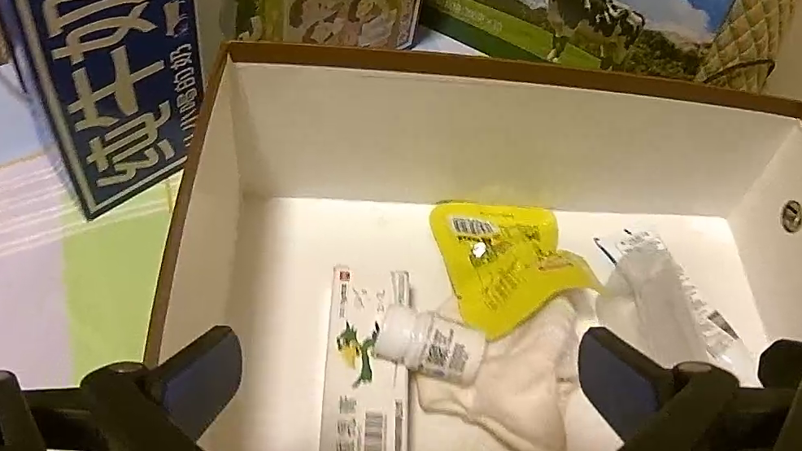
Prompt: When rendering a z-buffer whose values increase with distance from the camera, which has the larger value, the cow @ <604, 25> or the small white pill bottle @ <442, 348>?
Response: the cow

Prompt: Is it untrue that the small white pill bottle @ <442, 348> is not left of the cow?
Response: yes

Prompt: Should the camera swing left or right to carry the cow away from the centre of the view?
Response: left

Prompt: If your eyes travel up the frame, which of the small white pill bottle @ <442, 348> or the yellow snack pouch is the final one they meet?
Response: the yellow snack pouch

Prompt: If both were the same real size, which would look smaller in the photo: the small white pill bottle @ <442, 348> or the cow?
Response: the cow

